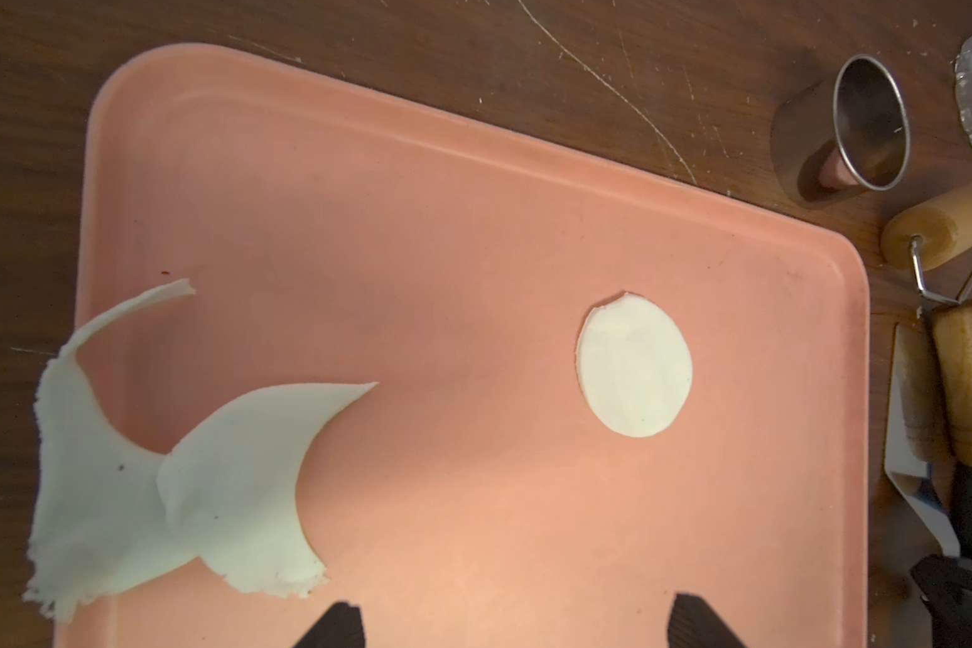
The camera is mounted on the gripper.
(1) Before grasping the pink tray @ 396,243, what lateral and vertical alignment move is needed? Answer in a sentence.
Solution: Shift it 4.0 cm left and 5.2 cm up.
(2) Relative to my gripper, is the dumpling wrapper @ 228,474 on the left or the right? Tell me briefly.
Solution: Left.
(3) In the approach direction, what's the distance between the fingertips and the dumpling wrapper @ 228,474? Tell me briefly.
Solution: 4.7 cm in the pointing direction.
(4) Tell the distance of the fingers tips to the dough @ 630,356. Tell me briefly.
Solution: Roughly 14.5 cm.
(5) How much reach is still needed along the approach axis to get level with the pink tray? Answer in a sentence.
Solution: I'd say 11.0 cm.
